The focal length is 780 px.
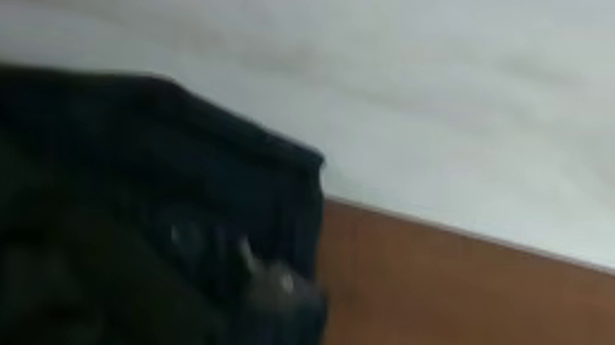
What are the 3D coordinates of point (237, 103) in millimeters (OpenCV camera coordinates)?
(-37, -37, 447)

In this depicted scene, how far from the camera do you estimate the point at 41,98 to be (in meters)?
0.428

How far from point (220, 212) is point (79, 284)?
0.092 m

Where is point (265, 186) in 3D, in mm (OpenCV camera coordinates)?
(-22, 9, 443)

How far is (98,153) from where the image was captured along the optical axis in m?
0.420

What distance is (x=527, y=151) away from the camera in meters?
0.419

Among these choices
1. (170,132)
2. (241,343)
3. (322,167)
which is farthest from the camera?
(322,167)

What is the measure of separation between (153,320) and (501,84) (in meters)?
0.198

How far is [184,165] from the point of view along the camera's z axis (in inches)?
16.83

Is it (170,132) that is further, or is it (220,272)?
(170,132)

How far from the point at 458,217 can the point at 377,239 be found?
0.055 meters

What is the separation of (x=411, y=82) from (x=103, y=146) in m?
0.163

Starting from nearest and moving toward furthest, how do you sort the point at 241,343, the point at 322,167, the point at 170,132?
the point at 241,343 → the point at 170,132 → the point at 322,167

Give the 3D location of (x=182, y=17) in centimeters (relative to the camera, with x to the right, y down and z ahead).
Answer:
(-5.8, -7.3, 39.5)

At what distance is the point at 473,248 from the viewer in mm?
508

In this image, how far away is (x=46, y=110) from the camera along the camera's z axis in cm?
42.4

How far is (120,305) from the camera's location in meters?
0.349

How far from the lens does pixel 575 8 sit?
1.072 feet

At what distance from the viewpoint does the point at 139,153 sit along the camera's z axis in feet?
1.391

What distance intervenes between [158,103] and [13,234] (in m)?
0.109

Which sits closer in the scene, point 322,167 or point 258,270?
point 258,270

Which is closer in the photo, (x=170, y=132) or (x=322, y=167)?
(x=170, y=132)

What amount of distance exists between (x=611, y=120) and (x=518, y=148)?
0.181ft
